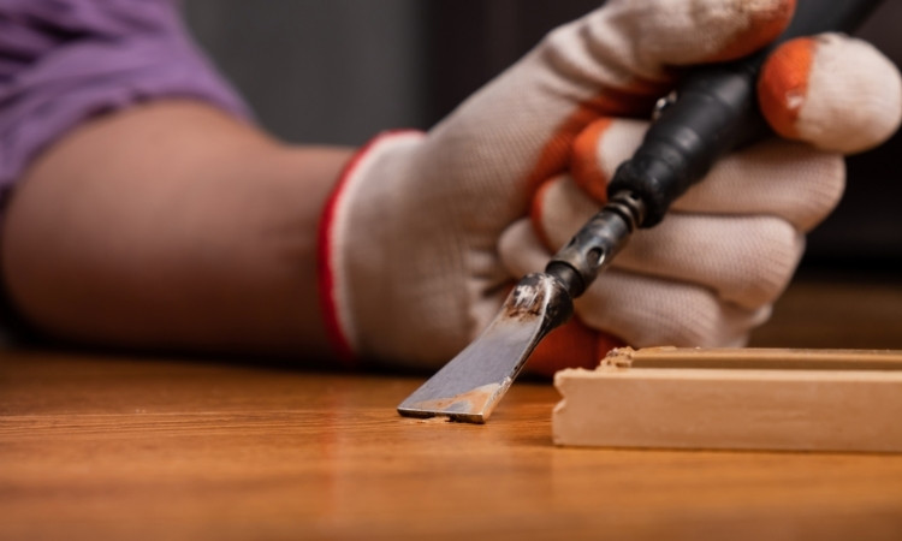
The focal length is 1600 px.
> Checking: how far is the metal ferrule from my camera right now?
39.1 cm
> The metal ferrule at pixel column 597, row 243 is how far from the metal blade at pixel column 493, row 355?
4.0 cm
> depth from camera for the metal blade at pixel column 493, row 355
37.7 cm
